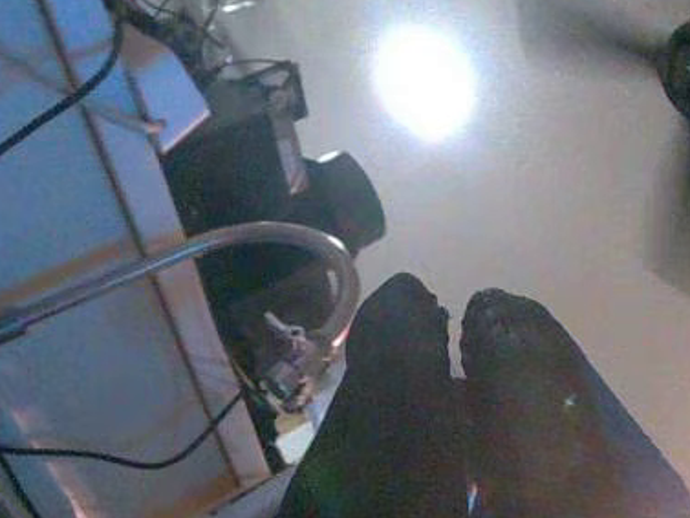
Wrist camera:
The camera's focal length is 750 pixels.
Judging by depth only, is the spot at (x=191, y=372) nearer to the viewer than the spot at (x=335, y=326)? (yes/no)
no

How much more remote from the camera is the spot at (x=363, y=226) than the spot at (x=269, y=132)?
0.127 m

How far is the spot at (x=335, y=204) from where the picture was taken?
0.846 m

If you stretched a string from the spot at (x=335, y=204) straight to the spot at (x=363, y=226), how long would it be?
0.048 m

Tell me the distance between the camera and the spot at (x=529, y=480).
0.064 m

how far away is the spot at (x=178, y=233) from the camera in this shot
0.630 m

